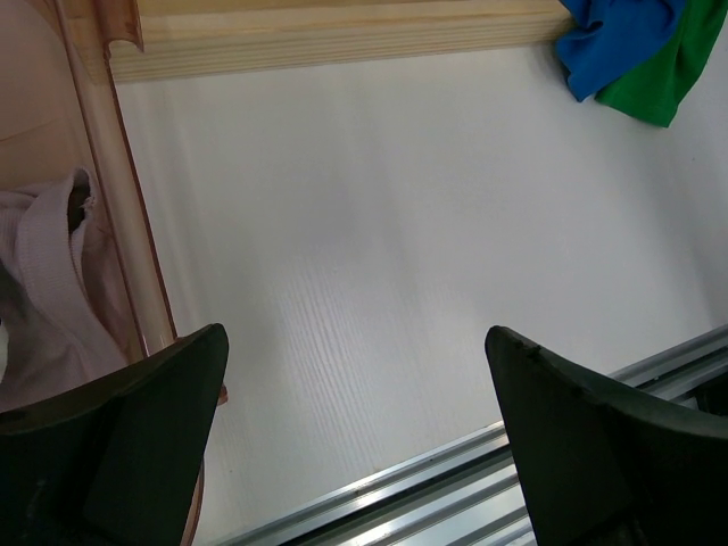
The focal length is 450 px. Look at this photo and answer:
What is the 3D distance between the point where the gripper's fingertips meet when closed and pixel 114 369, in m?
0.187

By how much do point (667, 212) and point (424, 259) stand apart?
0.294 meters

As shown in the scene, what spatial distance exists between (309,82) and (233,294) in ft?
0.591

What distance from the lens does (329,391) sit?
34.2cm

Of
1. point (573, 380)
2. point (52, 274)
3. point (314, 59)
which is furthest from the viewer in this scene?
point (314, 59)

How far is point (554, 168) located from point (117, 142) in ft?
1.222

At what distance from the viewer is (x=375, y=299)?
0.359 m

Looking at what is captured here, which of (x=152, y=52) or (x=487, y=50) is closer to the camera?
(x=152, y=52)

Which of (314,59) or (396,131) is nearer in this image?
(314,59)

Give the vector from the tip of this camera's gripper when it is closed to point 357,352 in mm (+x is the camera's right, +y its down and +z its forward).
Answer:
(-4, 40, 202)

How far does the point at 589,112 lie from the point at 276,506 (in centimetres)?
46.3

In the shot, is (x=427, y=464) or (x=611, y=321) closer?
(x=427, y=464)

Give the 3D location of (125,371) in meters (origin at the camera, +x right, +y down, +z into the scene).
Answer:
(-0.055, 0.021, 0.100)

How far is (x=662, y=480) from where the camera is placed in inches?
2.46

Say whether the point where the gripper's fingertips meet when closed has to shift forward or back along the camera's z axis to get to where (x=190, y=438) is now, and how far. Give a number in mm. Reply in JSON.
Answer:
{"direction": "back", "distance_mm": 35}

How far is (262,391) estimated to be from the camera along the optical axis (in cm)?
32.6

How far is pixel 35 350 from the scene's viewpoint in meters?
0.243

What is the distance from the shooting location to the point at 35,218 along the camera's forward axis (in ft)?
0.755

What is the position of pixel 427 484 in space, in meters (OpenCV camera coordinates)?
(0.050, 0.169, 0.361)

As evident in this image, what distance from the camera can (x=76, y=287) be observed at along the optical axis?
23.1 cm

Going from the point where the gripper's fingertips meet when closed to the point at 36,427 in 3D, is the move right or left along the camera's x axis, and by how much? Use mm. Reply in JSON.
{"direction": "left", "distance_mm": 45}

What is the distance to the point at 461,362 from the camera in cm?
37.9

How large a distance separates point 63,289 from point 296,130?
0.201 m

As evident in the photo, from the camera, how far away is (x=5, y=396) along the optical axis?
0.247 m

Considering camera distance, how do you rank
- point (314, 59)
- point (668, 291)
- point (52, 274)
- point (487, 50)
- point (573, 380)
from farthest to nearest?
point (668, 291), point (487, 50), point (314, 59), point (52, 274), point (573, 380)

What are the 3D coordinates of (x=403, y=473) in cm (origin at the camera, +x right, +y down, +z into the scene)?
(3.0, 15.8, 35.5)

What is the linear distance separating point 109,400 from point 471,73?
16.26 inches
